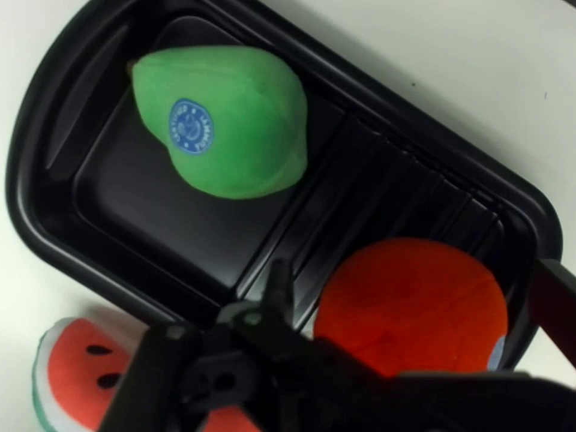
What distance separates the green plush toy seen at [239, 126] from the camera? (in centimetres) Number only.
16.6
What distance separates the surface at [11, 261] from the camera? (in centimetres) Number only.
25.0
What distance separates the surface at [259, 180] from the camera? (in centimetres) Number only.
18.1
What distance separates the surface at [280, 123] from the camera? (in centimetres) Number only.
17.0
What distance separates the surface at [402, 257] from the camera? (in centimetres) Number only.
17.3
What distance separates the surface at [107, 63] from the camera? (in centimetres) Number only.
21.8
